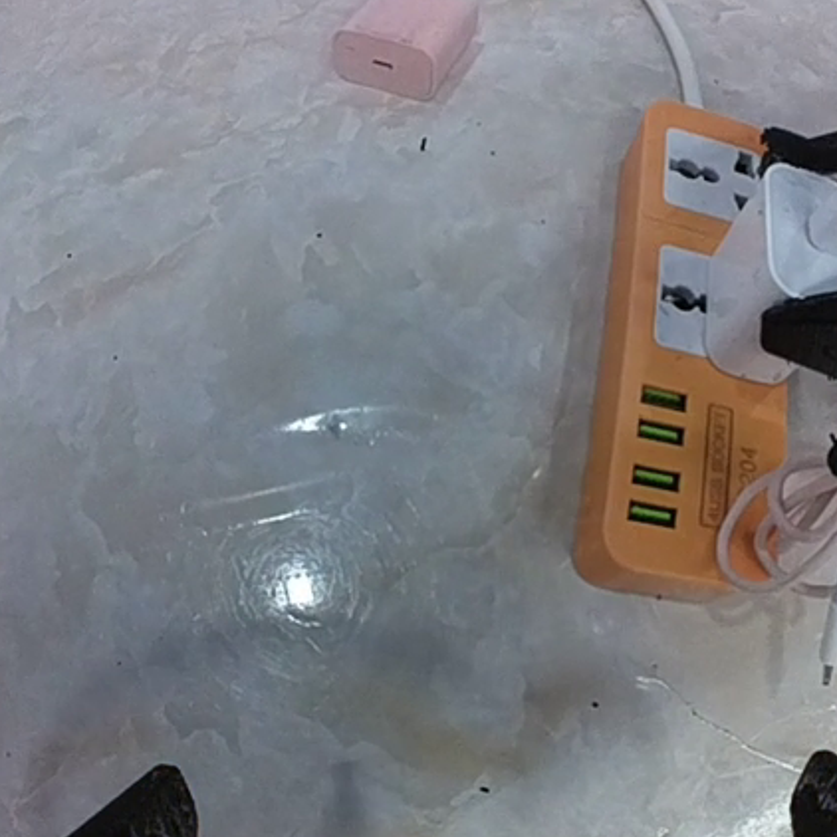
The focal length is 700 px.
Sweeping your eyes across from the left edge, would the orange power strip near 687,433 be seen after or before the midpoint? after
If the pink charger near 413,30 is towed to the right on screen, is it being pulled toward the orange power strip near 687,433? yes
